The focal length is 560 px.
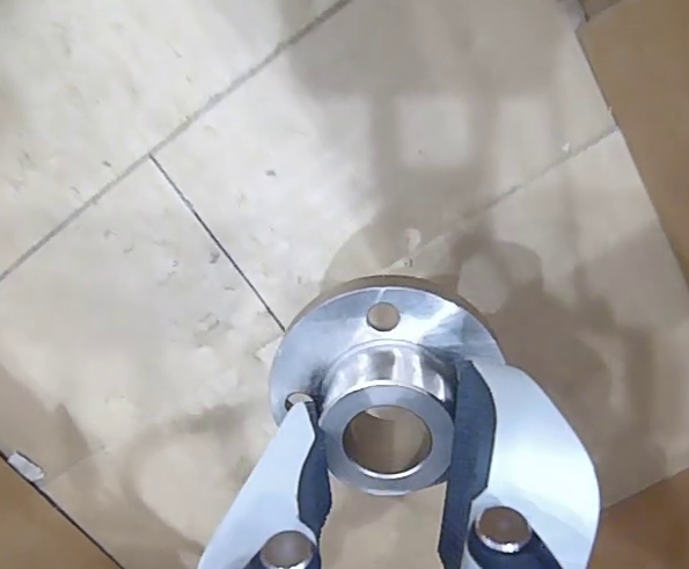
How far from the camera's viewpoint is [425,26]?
0.160 m

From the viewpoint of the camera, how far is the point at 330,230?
0.176m

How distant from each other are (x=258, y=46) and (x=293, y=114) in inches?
0.75

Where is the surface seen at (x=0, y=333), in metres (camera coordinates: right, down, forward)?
(-0.112, 0.017, 0.194)

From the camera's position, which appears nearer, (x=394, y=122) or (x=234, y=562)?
(x=234, y=562)

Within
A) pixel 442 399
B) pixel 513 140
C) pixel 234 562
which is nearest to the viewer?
pixel 234 562

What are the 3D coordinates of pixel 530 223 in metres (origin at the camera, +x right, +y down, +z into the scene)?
(0.055, -0.017, 0.169)

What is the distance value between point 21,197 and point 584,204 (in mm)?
167

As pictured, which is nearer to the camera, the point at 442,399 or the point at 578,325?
the point at 442,399

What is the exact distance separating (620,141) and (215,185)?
11.8 centimetres

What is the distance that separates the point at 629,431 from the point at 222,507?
5.86 inches

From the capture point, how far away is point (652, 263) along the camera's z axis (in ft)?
0.548

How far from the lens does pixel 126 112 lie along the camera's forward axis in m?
0.173

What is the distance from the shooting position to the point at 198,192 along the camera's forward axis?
177 mm

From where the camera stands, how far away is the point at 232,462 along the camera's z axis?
198 millimetres

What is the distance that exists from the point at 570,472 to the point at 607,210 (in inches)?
4.04

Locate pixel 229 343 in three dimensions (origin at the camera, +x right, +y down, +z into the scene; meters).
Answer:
(-0.038, 0.021, 0.188)

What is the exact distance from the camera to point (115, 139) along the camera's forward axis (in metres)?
0.175

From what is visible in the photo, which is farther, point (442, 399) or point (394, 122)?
point (394, 122)

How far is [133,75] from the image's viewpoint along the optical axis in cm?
17.1

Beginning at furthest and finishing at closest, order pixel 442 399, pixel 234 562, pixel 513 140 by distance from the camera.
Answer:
pixel 513 140 → pixel 442 399 → pixel 234 562

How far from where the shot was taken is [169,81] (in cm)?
17.0

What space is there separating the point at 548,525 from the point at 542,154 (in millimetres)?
114
